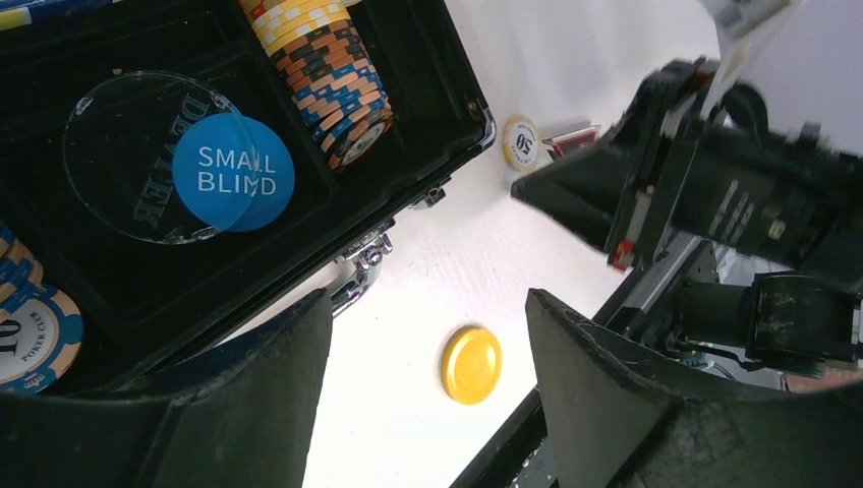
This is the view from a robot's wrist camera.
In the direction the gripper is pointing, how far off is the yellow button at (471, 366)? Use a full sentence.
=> Moving straight along its axis, the tool tip reaches the level of the yellow button at (471, 366) after 3.8 centimeters.
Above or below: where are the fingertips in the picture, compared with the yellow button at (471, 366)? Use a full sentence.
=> In the picture, the fingertips are above the yellow button at (471, 366).
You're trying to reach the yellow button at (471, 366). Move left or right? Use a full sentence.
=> Relative to the gripper, the yellow button at (471, 366) is on the right.
